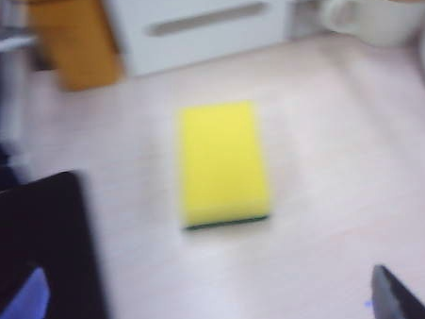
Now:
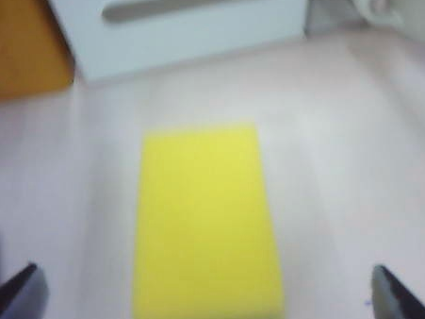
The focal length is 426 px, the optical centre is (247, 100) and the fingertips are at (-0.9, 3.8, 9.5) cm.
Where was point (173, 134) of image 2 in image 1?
[200, 108]
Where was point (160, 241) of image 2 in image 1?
[193, 172]
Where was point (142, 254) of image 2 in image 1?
[183, 179]
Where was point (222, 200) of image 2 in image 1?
[231, 148]
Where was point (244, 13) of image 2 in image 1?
[244, 27]
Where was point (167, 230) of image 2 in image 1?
[197, 166]
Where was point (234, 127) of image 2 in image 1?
[239, 103]
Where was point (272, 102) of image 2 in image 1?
[265, 87]
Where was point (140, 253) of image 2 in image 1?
[182, 179]
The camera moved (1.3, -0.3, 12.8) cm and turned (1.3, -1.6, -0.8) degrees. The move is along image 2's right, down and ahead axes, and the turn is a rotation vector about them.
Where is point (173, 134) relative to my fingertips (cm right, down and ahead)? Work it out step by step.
Match in image 1: (200, 108)
Lens distortion: small
With the camera's turn undone = (200, 108) rotated by (-1.3, 1.6, 0.8) degrees = (212, 117)
Disparity in x = 212 − 173 = 39 px
Pixels from centre = 212 − 247 = -35 px
Depth = (focal length × move right − pixels from centre × move ahead) ÷ disparity = (426 × 1.3 − (-35) × 12.8) ÷ 39 = (553.8 − (-448)) ÷ 39 = 1001.8 ÷ 39 = 25.7 cm
Right of the camera = (x − centre x) × depth ÷ focal length = (173 − 247) × 25.7 ÷ 426 = -4.5 cm
Down from the camera = (y − centre y) × depth ÷ focal length = (134 − 100) × 25.7 ÷ 426 = 2.1 cm
Offset = (right, down, depth) − fingertips = (-4.5, 2.1, 25.7) − (-0.9, 3.8, 9.5) = (-3.6, -1.7, 16.2) cm
Between the fingers? no
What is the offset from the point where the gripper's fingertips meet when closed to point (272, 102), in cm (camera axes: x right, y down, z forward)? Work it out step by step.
Match in image 1: (265, 87)
Lens distortion: small
With the camera's turn undone = (265, 87) rotated by (-1.3, 1.6, 0.8) degrees = (277, 97)
Disparity in x = 277 − 272 = 5 px, too small to triangulate
Estimated depth ≈ 30.3 cm
Right of the camera = (x − centre x) × depth ÷ focal length = (272 − 247) × 30.3 ÷ 426 = 1.8 cm
Down from the camera = (y − centre y) × depth ÷ focal length = (102 − 100) × 30.3 ÷ 426 = 0.1 cm
Offset = (right, down, depth) − fingertips = (1.8, 0.1, 30.3) − (-0.9, 3.8, 9.5) = (2.7, -3.7, 20.8) cm
Between the fingers? no
